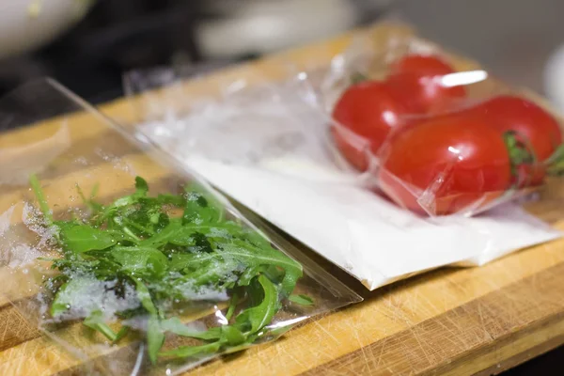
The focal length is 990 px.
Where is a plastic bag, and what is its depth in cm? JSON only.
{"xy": [309, 174], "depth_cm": 41.9}
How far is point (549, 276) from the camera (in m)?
0.38
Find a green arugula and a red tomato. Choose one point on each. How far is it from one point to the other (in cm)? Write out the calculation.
Green arugula: at (168, 269), depth: about 34.2 cm
Red tomato: at (446, 165), depth: about 38.4 cm
Gap in the image plane: about 10.9 cm
Depth gap = 38.4 - 34.2 = 4.2 cm
Straight-line distance = sqrt(gap in the image plane^2 + depth gap^2) = sqrt(10.9^2 + 4.2^2) = 11.7 cm
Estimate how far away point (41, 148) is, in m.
0.41
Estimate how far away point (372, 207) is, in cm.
39.5
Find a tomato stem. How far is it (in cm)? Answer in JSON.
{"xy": [518, 151], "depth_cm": 39.4}
